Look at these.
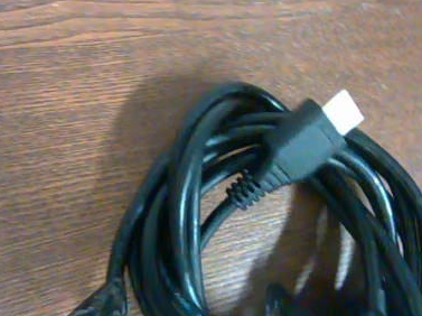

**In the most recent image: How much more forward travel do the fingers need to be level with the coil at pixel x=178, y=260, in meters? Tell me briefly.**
0.019 m.

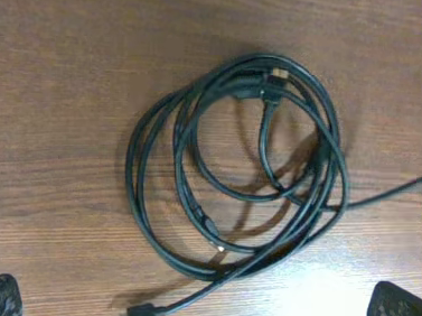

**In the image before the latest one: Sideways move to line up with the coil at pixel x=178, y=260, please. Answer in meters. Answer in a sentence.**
That's 0.007 m to the left.

